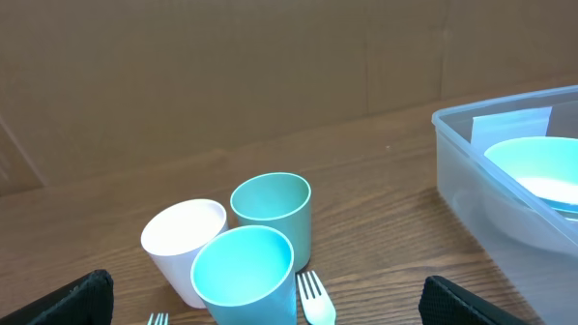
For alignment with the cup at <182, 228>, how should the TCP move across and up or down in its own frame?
left: 0.084 meters / down: 0.107 meters
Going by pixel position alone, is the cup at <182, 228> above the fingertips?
yes
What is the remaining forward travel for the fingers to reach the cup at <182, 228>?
about 0.177 meters
